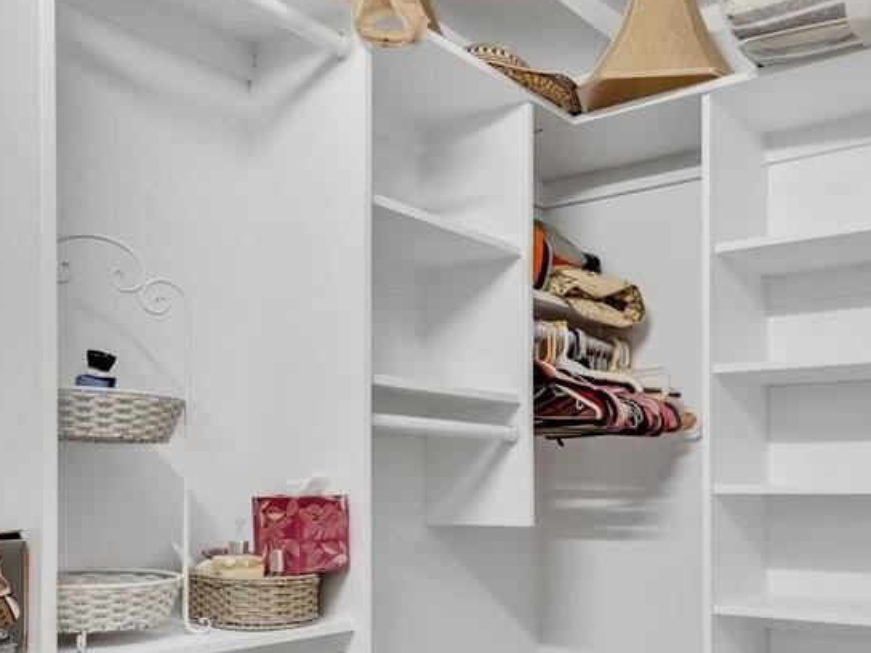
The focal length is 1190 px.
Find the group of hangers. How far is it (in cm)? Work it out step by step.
Position in the image: (598, 391)
Edges: (535, 362), (694, 431)
Size in the image = √((694 − 535)² + (431 − 362)²) = 173 px
Real size ≈ 41.6 cm
Depth = focal length × real size / size in the image = 1190 × 41.6 / 173 = 286.2 cm
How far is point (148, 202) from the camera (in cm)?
228.1
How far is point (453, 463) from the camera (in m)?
2.890
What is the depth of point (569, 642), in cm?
334.2
